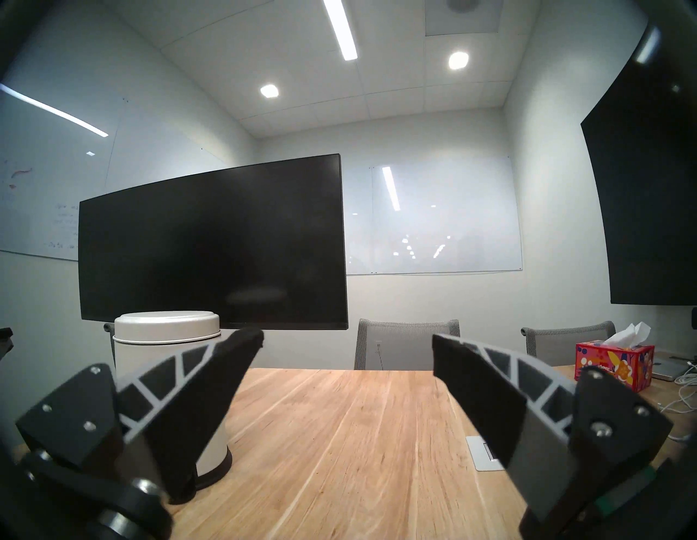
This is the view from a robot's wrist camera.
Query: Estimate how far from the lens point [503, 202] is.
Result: 2.59 m.
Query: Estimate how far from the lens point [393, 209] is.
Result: 2.90 m.
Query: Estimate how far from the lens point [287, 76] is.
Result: 2.34 m.
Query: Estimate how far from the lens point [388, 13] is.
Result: 1.67 m.
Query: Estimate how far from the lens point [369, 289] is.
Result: 2.87 m.
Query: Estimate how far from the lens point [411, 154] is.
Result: 2.90 m.
